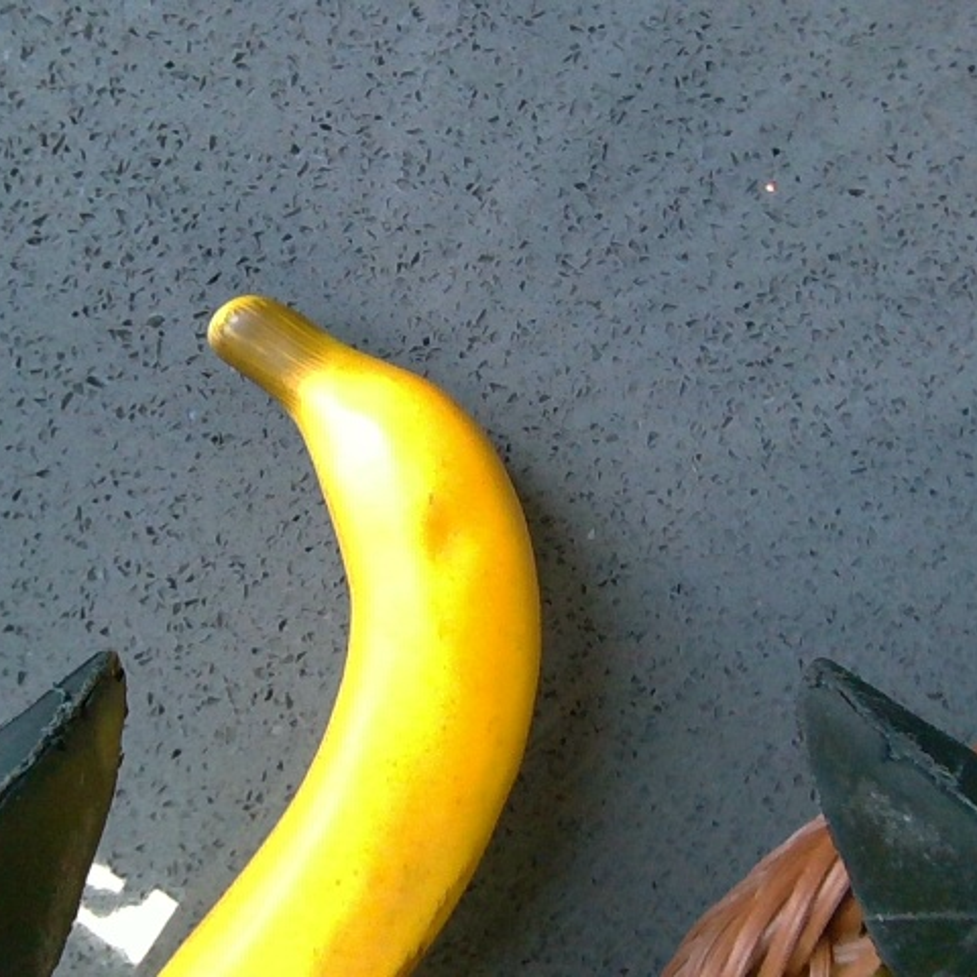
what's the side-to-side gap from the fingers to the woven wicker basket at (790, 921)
right by 56 mm

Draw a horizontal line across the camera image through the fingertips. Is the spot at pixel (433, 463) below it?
no

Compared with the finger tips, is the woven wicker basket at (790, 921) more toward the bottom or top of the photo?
bottom

